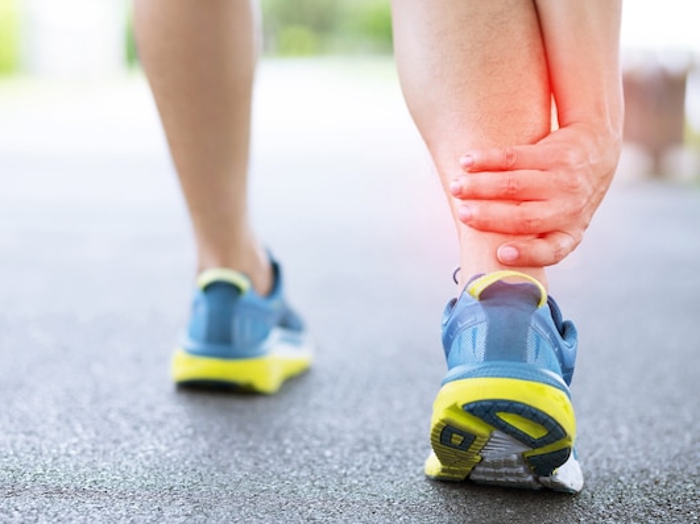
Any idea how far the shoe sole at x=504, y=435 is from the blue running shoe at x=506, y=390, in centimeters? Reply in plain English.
Roughly 3.9 cm in a straight line.

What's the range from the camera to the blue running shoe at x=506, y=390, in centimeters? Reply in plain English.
Estimated at 99.2 cm.

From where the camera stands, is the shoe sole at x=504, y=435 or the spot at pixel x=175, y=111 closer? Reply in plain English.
The shoe sole at x=504, y=435 is closer.

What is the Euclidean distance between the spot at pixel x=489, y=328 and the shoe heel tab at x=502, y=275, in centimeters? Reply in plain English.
My estimate is 3.6 cm.

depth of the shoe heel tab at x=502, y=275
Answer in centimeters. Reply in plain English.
About 102.4 cm.

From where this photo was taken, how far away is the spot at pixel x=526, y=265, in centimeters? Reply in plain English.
Maybe 103.9 cm.

